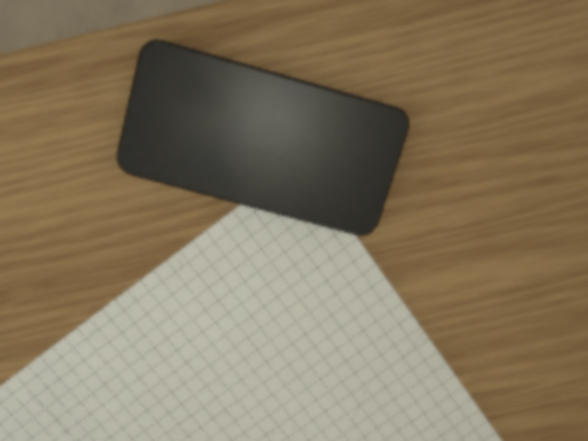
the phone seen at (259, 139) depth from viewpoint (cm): 42
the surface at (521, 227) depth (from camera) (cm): 45
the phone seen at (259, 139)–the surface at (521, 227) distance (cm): 16
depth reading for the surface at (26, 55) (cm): 41
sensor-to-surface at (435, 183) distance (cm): 44
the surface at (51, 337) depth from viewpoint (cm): 43
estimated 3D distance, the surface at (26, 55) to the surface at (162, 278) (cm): 14
